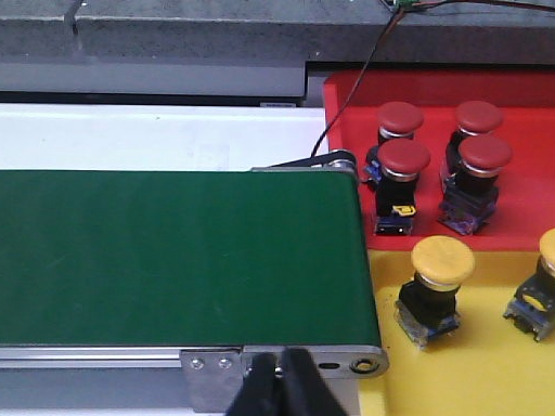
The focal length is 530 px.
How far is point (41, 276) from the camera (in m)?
0.323
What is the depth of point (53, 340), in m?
0.293
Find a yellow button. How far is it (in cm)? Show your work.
Position in the image: (441, 259)
Edge pixels: (412, 260), (474, 260)
Size in the image = 474 − 412 = 62 px
Real size ≈ 3.6 cm
Distance = focal length × real size / size in the image = 530 × 3.6 / 62 = 30.8 cm
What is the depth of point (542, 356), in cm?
36.4
